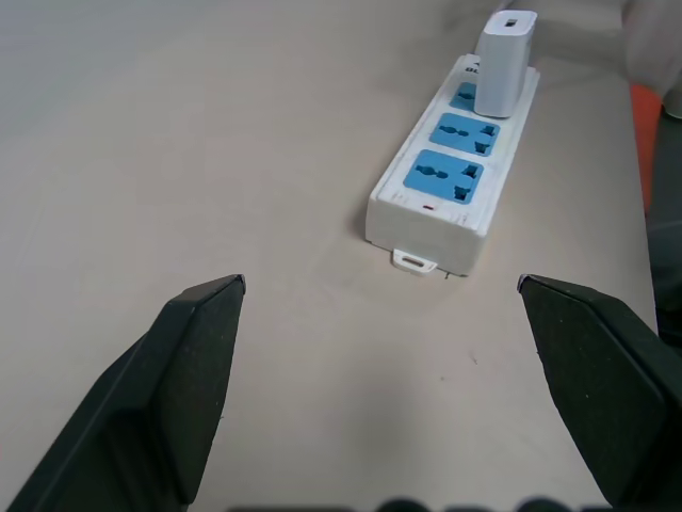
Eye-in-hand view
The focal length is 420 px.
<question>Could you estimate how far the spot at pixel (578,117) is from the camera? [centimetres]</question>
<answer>around 29.0 cm</answer>
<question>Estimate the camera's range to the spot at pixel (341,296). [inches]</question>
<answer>around 7.6 in</answer>
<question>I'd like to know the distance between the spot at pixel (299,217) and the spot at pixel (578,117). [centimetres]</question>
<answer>around 21.3 cm</answer>
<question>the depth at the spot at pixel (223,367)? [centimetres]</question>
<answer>around 8.7 cm</answer>
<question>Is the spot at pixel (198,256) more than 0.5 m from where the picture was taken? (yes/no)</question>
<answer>no</answer>
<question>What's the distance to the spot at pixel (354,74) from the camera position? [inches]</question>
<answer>around 12.5 in</answer>
